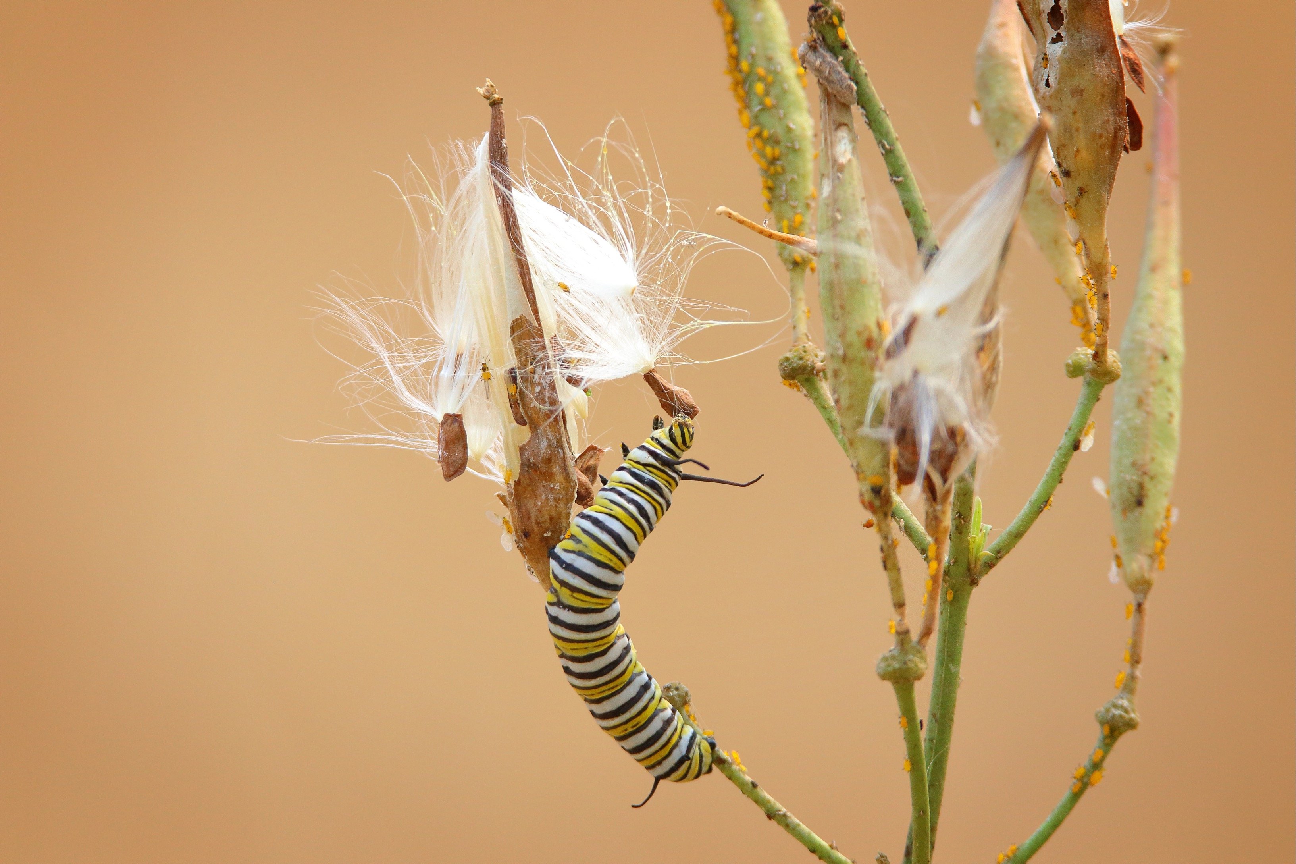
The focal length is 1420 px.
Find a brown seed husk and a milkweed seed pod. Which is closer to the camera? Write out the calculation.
Brown seed husk: at (534, 388), depth ≈ 18.3 cm
Milkweed seed pod: at (1151, 367), depth ≈ 16.3 cm
Compare the depths: 16.3 < 18.3
Closer: milkweed seed pod
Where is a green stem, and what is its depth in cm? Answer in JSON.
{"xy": [1046, 481], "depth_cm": 18.5}
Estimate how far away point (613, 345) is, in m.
0.202
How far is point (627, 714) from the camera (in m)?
0.188
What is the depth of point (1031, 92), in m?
0.177
